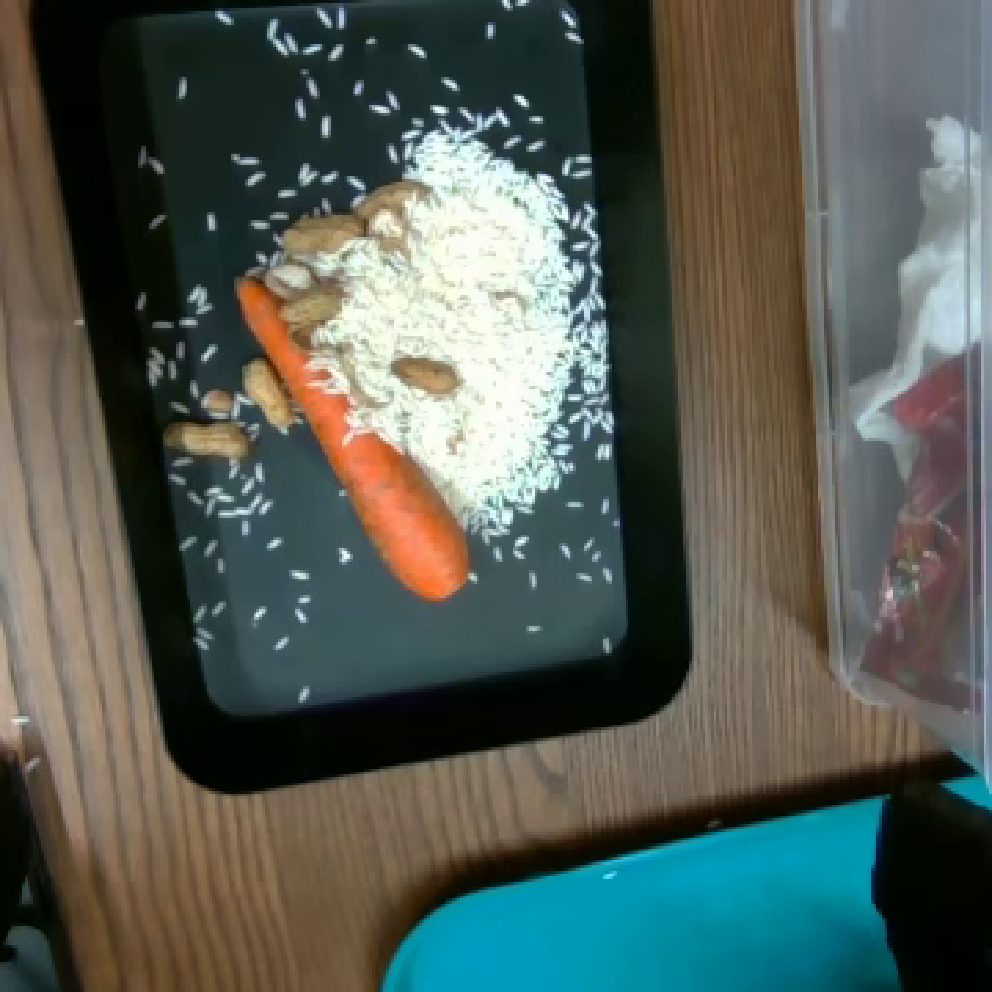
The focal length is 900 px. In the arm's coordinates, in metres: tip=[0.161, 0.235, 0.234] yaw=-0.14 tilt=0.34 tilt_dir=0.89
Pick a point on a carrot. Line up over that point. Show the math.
Carrot: at (356, 453)
Where the gripper would land: (333, 485)
Offset right in the image ≈ 0.007 m
Offset up in the image ≈ 0.014 m
Image right, in the arm's axes = (cos(yaw), sin(yaw)) = (cos(-0.14), sin(-0.14)) = (0.990, -0.140)
Image up, in the arm's axes = (-sin(yaw), cos(yaw)) = (0.140, 0.990)
Move = offset right × image right + offset up × image up = 0.007 × (0.990, -0.140) + 0.014 × (0.140, 0.990) = (0.009, 0.013) m
Goal = tip + move = (0.161, 0.235) + (0.009, 0.013) = (0.170, 0.248) m
Distance to move = √(0.009² + 0.013²) = 0.016 m
Lined up already (within 0.02 m)? 0.016 < 0.02, so yes
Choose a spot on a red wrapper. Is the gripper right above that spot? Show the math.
Red wrapper: at (924, 538)
Where the gripper would land: (333, 485)
Offset right in the image ≈ 0.209 m
Offset up in the image ≈ -0.015 m
Image right, in the arm's axes = (cos(yaw), sin(yaw)) = (cos(-0.14), sin(-0.14)) = (0.990, -0.140)
Image up, in the arm's axes = (-sin(yaw), cos(yaw)) = (0.140, 0.990)
Move = offset right × image right + offset up × image up = 0.209 × (0.990, -0.140) + (-0.015) × (0.140, 0.990) = (0.205, -0.044) m
Goal = tip + move = (0.161, 0.235) + (0.205, -0.044) = (0.366, 0.191) m
Distance to move = √(0.205² + (-0.044)²) = 0.210 m
Lined up (within 0.02 m)? 0.210 ≥ 0.02, so no
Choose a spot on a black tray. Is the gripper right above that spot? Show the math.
Black tray: at (654, 414)
Where the gripper would land: (333, 485)
Offset right in the image ≈ 0.122 m
Offset up in the image ≈ 0.026 m
Image right, in the arm's axes = (cos(yaw), sin(yaw)) = (cos(-0.14), sin(-0.14)) = (0.990, -0.140)
Image up, in the arm's axes = (-sin(yaw), cos(yaw)) = (0.140, 0.990)
Move = offset right × image right + offset up × image up = 0.122 × (0.990, -0.140) + 0.026 × (0.140, 0.990) = (0.124, 0.009) m
Goal = tip + move = (0.161, 0.235) + (0.124, 0.009) = (0.285, 0.244) m
Distance to move = √(0.124² + 0.009²) = 0.124 m
Lined up (within 0.02 m)? 0.124 ≥ 0.02, so no
